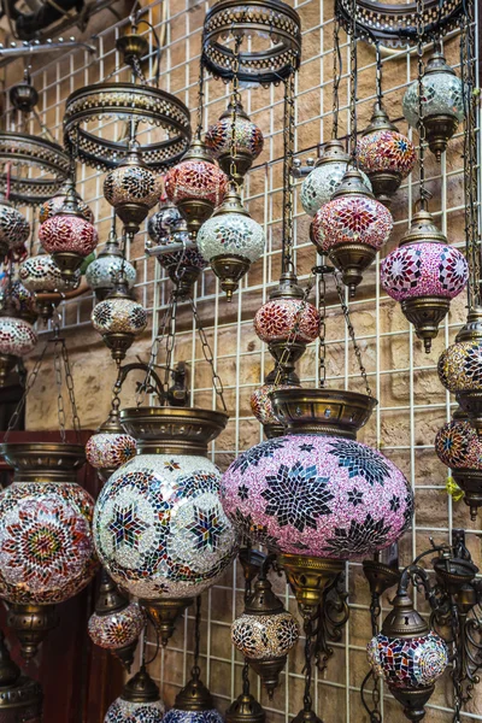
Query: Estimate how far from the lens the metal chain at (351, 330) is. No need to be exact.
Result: 5 ft
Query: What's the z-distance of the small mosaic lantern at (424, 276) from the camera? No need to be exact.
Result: 5 ft
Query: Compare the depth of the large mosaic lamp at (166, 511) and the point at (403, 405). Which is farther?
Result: the point at (403, 405)
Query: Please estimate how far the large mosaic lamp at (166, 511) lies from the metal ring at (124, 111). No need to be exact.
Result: 3 ft
